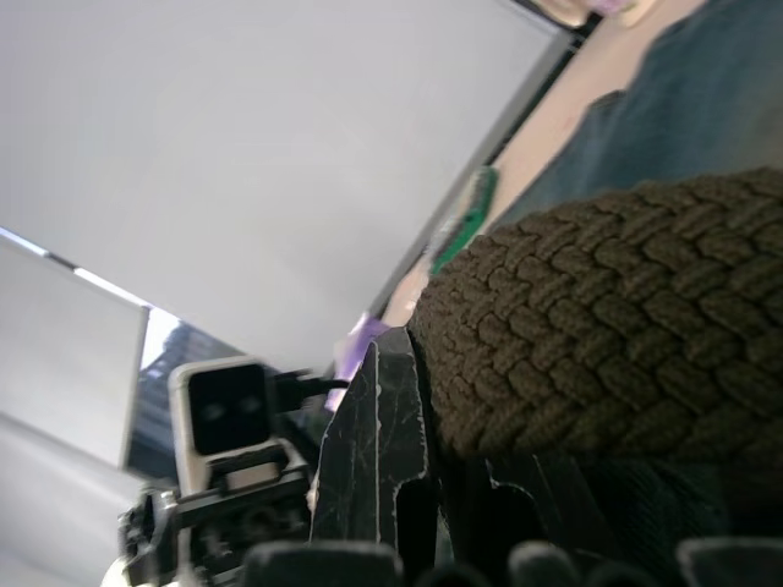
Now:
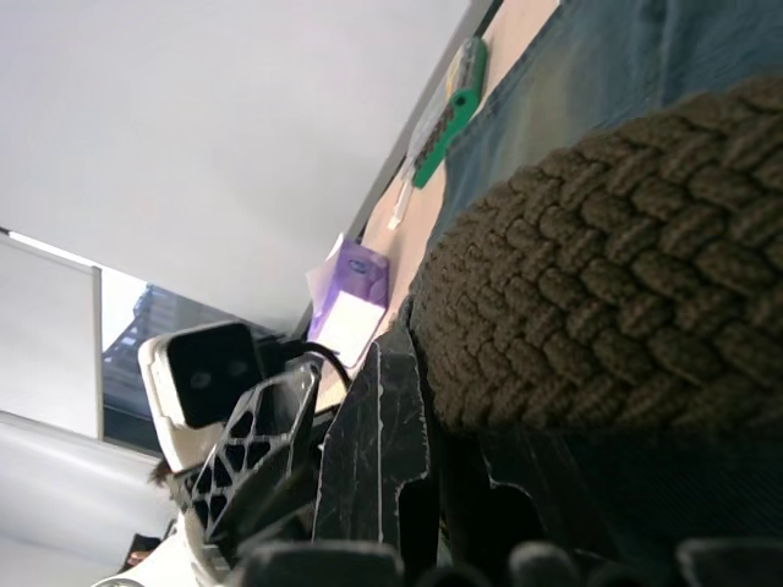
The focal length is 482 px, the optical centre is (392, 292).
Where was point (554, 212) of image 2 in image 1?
on the gripper
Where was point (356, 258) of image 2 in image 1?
[376, 333]
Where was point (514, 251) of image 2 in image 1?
on the gripper
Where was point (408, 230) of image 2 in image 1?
hidden
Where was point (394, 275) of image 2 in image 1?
hidden
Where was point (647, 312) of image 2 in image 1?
on the gripper
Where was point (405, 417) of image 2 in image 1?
on the gripper
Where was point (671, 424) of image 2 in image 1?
on the gripper
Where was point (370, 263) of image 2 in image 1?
hidden
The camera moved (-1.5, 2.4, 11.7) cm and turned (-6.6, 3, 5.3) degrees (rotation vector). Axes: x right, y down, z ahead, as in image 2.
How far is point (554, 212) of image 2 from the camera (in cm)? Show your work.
Match in image 1: it moves with the camera, so can't triangulate
Depth by eye ≈ 6.0 cm
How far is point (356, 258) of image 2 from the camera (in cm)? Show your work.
Match in image 1: (376, 333)
Lens distortion: small
Without the rotation = (376, 333) rotated by (6.6, -3, -5.3) degrees = (352, 280)
Shift in y = 280 - 258 = 22 px
Pixels from centre = 280 - 292 = -12 px
Depth = (focal length × move down - pixels from centre × move ahead) / shift = (482 × 2.4 - (-12) × 11.7) / 22 = (1156.8 - (-140.4)) / 22 = 1297.2 / 22 = 59.0 cm
